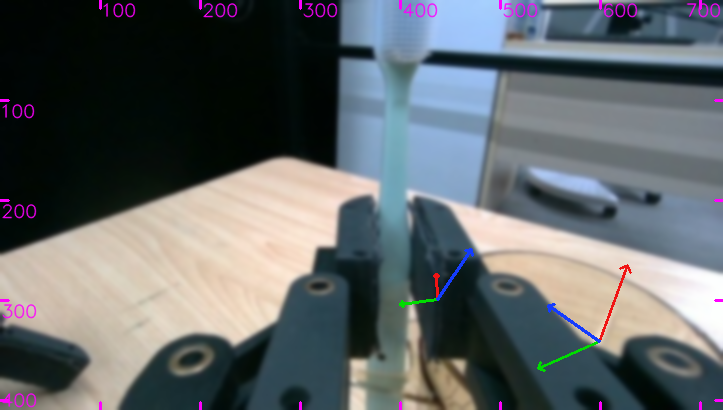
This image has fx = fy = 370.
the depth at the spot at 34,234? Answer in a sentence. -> Seen from the camera, the spot at 34,234 lies at a depth of 106.9 cm.
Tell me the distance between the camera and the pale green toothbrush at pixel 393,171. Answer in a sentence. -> Looking through the camera, the pale green toothbrush at pixel 393,171 is about 10.4 cm away.
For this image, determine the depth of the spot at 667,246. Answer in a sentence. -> In camera coordinates, the spot at 667,246 has a depth of 147.3 cm.
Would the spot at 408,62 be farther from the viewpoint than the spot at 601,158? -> no
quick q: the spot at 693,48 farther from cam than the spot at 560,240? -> yes
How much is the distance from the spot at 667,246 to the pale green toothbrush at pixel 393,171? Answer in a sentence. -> distance from the spot at 667,246 to the pale green toothbrush at pixel 393,171 is roughly 184.5 cm
